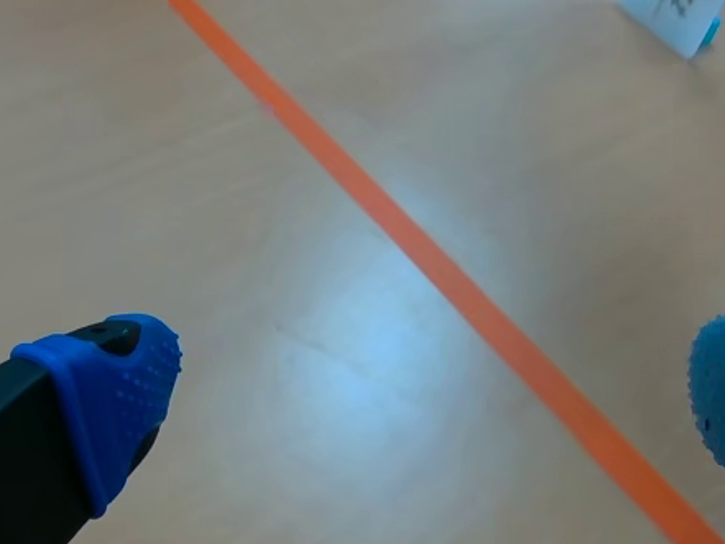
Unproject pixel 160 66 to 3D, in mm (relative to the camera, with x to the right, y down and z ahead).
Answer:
(-146, -148, 481)

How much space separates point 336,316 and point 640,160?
9.24 inches

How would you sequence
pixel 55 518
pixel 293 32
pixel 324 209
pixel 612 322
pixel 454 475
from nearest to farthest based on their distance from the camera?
pixel 55 518, pixel 454 475, pixel 612 322, pixel 324 209, pixel 293 32

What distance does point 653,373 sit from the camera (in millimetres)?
327

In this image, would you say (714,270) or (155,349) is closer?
(155,349)

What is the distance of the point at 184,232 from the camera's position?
0.385m

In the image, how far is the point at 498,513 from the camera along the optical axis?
0.284 metres

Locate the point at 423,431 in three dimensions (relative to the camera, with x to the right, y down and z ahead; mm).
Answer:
(30, 77, 309)

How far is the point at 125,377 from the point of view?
0.305 ft

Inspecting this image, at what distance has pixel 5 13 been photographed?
0.519 meters

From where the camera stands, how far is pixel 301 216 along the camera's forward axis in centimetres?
39.3

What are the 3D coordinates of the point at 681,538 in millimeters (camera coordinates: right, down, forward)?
(143, 119, 276)

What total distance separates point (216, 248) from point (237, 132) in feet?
0.329

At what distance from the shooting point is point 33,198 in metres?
0.402

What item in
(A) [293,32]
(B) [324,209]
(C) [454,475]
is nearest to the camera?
(C) [454,475]

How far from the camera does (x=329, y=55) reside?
19.33 inches

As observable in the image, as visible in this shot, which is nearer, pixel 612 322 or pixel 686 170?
pixel 612 322

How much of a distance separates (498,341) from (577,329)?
45 millimetres

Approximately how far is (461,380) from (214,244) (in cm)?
16.2

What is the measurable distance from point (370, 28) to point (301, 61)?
67 millimetres

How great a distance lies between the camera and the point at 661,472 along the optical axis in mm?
295

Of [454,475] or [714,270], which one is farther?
[714,270]

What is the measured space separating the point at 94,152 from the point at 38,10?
0.583 feet
